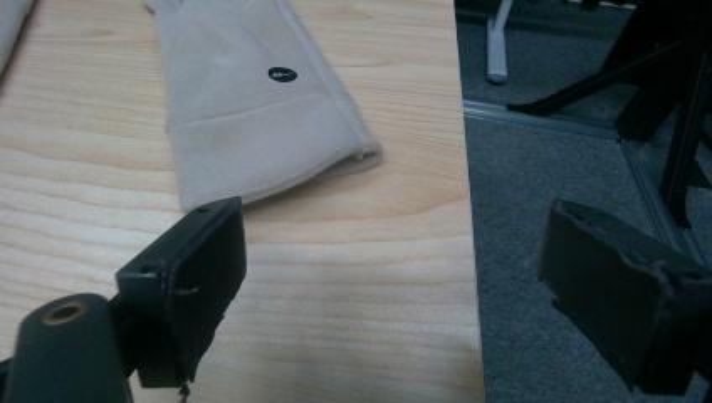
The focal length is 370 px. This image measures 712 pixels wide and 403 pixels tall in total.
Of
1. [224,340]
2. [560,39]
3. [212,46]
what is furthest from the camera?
[560,39]

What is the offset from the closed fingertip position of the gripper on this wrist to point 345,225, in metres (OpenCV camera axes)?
(-0.013, 0.003, 0.032)

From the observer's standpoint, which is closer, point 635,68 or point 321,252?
point 321,252

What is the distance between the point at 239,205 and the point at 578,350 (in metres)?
0.875

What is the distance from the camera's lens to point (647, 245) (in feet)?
0.225

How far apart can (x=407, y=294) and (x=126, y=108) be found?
0.170 metres

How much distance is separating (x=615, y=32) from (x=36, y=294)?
221.9cm

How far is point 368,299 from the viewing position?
0.125 m

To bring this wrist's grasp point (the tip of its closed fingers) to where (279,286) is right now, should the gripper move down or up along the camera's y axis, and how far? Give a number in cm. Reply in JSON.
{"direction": "down", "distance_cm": 2.3}

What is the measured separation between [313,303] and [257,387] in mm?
30

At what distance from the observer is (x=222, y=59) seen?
19.3 cm

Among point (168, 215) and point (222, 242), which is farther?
point (168, 215)

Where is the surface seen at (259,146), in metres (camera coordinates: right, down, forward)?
(-0.041, -0.023, 0.156)

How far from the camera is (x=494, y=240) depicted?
2.971 ft

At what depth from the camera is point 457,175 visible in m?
0.166

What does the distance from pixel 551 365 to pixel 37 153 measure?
85.4 cm

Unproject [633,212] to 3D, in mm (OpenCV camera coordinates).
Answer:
(753, 31, 979)

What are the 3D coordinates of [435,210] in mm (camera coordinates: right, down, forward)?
(33, 4, 152)

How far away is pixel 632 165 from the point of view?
1093mm

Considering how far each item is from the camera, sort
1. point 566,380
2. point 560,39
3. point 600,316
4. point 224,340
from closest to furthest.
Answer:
point 600,316 < point 224,340 < point 566,380 < point 560,39

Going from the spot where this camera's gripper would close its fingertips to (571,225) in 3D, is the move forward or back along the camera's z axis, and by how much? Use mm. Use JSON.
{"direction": "back", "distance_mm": 32}

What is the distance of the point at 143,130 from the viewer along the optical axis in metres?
0.177

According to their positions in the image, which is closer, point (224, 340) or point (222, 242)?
point (222, 242)

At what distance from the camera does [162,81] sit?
0.205m

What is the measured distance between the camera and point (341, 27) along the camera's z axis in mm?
256

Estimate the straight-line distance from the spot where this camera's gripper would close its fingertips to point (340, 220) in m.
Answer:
0.037

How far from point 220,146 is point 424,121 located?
0.332 ft
